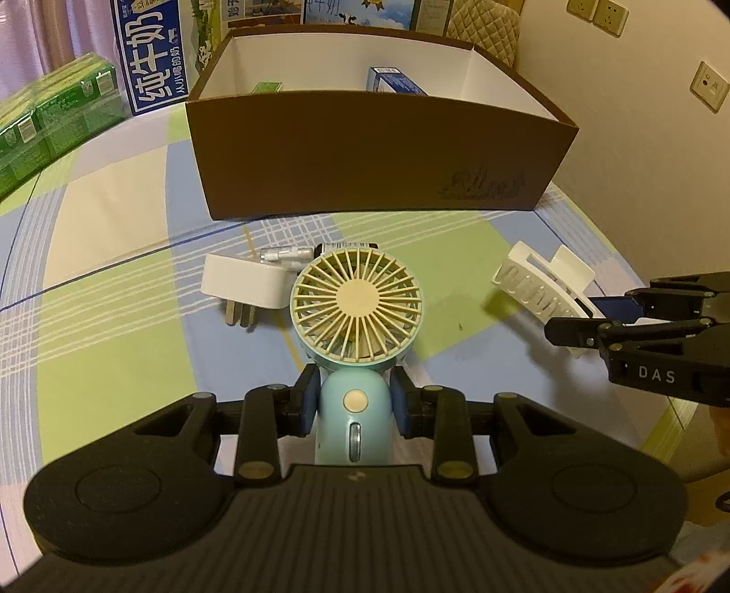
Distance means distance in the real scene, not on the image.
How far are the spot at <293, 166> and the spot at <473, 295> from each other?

17.9 centimeters

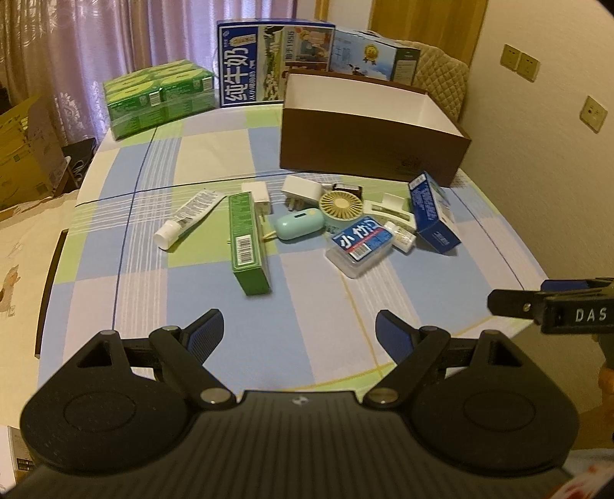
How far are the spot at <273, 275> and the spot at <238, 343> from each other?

9.9 centimeters

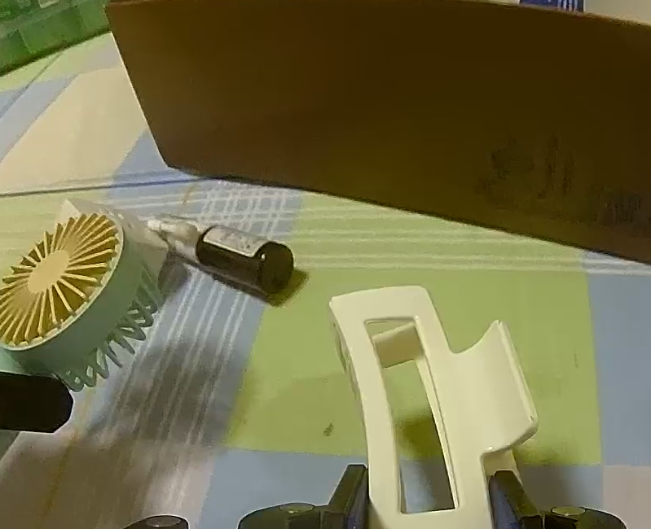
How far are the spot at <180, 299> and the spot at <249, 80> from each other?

11.4 centimeters

